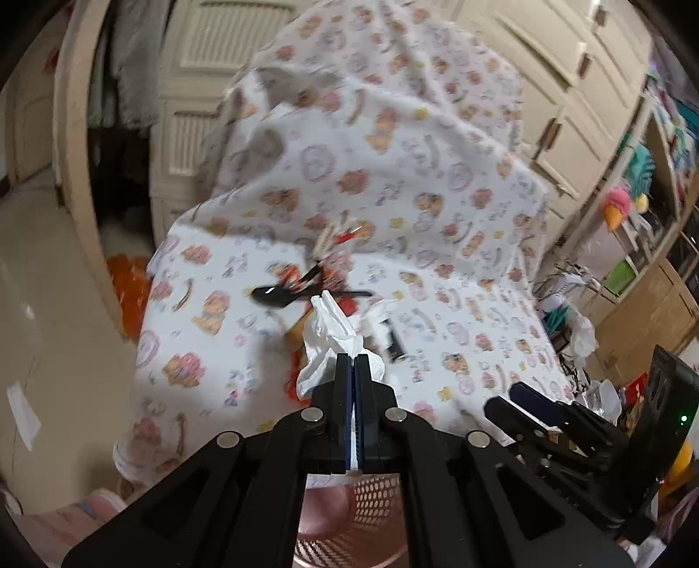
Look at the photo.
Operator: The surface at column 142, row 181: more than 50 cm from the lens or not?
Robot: Yes.
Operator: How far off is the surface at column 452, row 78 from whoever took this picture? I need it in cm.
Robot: 34 cm.
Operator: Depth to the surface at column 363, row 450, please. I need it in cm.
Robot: 7 cm.
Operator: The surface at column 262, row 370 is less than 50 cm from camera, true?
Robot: Yes.
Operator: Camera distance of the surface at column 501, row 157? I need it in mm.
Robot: 256 mm.
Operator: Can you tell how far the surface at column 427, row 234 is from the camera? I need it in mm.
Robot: 322 mm.
